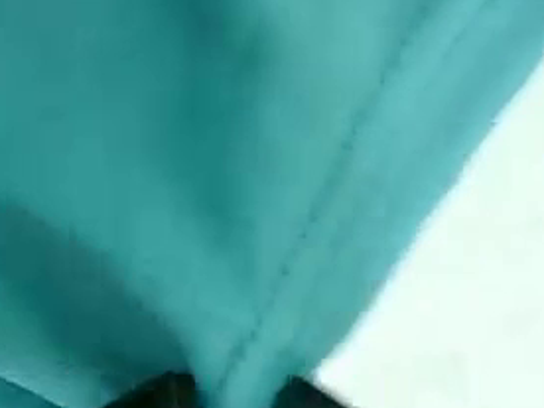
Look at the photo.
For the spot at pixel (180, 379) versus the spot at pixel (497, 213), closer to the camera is the spot at pixel (180, 379).
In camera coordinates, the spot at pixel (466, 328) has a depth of 0.164 metres.
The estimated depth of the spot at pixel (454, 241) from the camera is 0.159 metres.
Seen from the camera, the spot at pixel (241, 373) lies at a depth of 0.141 metres.
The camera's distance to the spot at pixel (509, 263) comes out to 0.160 metres.
